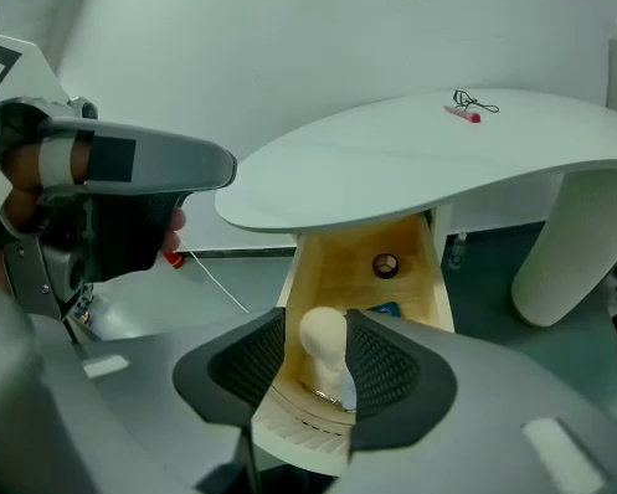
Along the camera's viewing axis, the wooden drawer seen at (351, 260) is 388 millimeters out.
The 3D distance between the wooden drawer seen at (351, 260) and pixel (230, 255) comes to 1134 millimeters.
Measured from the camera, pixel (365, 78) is 433 millimeters away.
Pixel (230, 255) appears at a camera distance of 1314 millimeters.
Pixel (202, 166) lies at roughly 89 millimeters from the camera.
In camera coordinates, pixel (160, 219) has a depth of 101 millimeters.
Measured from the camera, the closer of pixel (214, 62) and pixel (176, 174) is pixel (176, 174).
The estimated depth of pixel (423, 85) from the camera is 393 millimeters.
